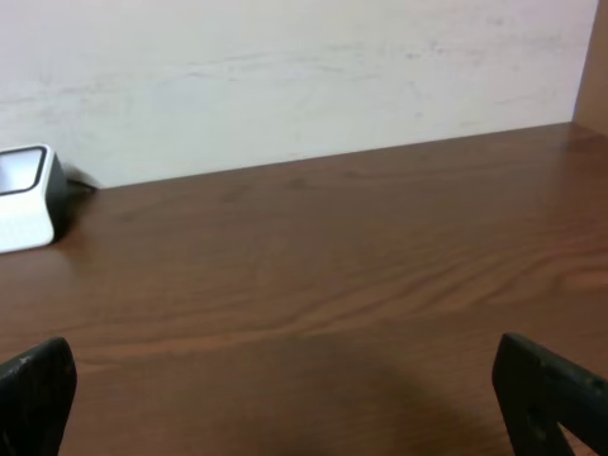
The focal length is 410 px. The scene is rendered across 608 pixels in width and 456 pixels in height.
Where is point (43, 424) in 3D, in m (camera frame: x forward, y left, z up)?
(0.078, 0.052, -0.039)

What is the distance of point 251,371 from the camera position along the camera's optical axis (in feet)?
0.96

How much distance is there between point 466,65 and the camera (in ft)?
1.93

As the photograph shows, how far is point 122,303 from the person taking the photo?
0.36m

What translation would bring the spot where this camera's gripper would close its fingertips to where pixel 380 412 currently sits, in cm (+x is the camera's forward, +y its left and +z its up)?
(16.6, -5.4, -8.1)

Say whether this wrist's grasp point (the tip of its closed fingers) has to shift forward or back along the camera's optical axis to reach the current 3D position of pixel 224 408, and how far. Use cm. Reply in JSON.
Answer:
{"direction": "forward", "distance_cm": 17.3}

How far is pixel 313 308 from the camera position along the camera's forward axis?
345mm

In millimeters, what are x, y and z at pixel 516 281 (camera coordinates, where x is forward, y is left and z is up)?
(359, -179, -46)

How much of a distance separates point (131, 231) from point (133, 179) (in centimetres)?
14.0

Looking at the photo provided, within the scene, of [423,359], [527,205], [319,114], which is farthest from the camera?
[319,114]

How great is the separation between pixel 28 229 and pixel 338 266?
1.137ft

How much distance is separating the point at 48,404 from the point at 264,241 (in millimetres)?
357

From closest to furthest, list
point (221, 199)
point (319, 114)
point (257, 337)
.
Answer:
point (257, 337) → point (221, 199) → point (319, 114)

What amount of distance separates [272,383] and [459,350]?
5.29 inches

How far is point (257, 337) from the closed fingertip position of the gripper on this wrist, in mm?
233

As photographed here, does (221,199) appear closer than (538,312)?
No

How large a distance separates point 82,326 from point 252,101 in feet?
1.17

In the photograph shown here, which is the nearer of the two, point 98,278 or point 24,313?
point 24,313

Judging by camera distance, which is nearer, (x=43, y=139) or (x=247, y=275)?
(x=247, y=275)

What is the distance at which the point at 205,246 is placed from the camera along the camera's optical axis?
0.44 metres

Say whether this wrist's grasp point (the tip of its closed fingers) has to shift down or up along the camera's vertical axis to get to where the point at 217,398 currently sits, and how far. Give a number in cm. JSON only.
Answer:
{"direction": "down", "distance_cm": 8.1}

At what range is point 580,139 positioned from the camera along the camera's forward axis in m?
0.60

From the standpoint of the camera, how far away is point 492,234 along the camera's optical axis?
420 mm

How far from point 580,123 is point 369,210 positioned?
16.12 inches

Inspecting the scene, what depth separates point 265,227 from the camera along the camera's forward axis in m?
0.46

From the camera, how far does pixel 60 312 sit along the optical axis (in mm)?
361

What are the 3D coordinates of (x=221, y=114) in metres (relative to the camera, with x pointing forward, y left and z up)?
(0.560, 0.115, 0.156)
